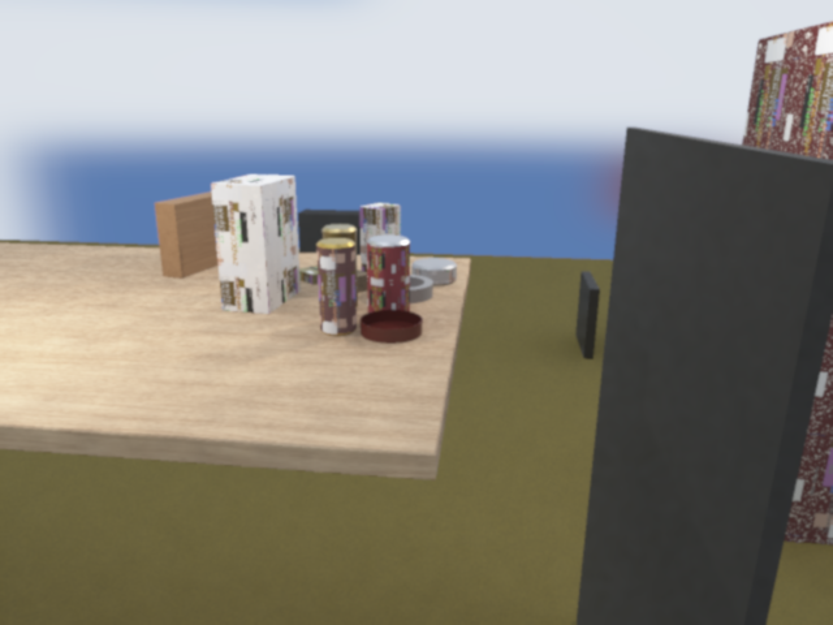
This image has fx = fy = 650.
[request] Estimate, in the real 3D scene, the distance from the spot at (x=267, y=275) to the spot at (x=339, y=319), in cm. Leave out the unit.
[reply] 16.7
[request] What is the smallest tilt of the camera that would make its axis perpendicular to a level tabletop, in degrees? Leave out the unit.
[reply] 72
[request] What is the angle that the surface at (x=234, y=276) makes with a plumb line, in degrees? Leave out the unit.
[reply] 0
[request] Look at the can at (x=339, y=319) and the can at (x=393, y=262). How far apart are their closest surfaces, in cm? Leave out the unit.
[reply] 4.6
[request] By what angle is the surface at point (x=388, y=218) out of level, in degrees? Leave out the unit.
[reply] 90
